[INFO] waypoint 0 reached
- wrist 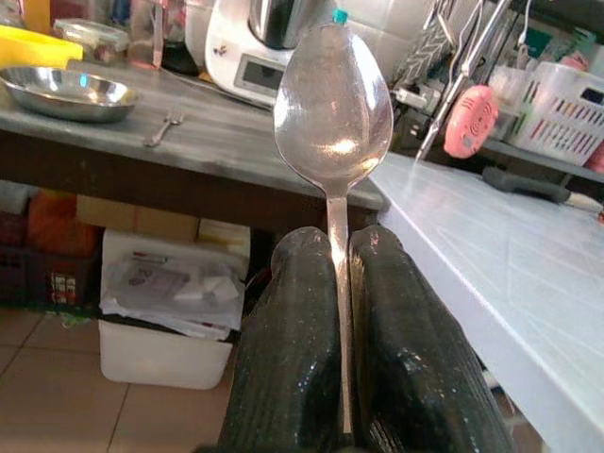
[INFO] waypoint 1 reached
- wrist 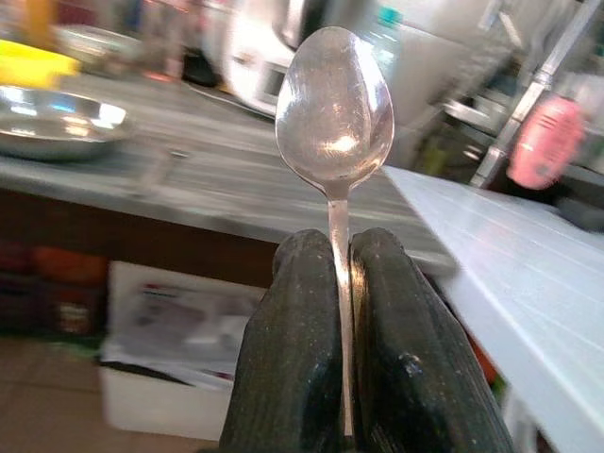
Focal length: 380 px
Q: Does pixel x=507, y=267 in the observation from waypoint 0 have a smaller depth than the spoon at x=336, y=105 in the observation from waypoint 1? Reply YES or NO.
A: NO
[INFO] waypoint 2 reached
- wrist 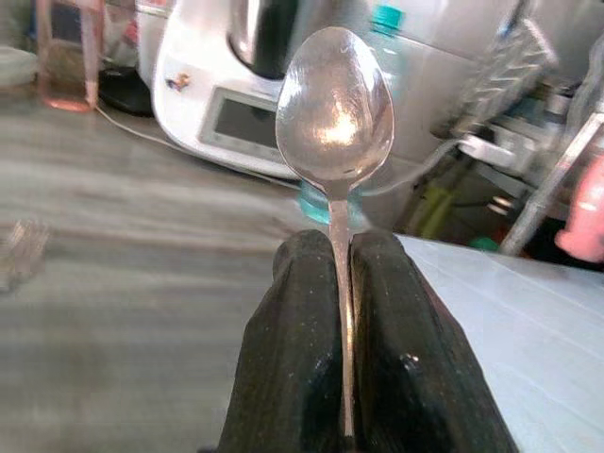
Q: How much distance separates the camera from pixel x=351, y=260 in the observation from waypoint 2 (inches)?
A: 3.5 inches
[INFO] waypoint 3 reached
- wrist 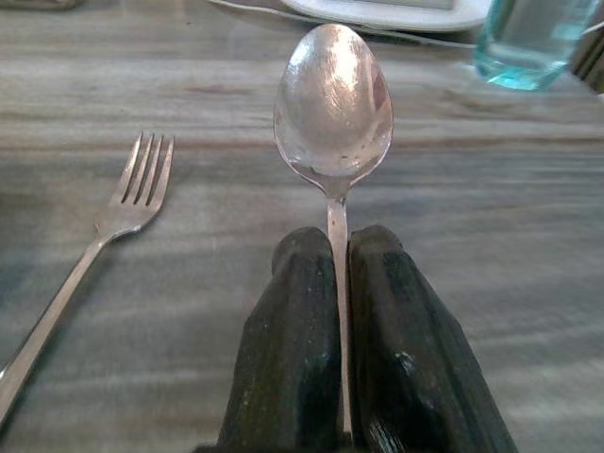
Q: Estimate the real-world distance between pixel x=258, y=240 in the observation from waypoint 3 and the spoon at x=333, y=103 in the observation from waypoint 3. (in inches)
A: 2.3 inches
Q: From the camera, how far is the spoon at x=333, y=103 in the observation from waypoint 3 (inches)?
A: 5.0 inches
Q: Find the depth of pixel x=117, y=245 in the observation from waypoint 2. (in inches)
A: 11.5 inches
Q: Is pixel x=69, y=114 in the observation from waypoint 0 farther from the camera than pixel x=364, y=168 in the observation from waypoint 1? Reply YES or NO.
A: YES
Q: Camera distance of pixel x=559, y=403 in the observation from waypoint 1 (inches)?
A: 10.5 inches
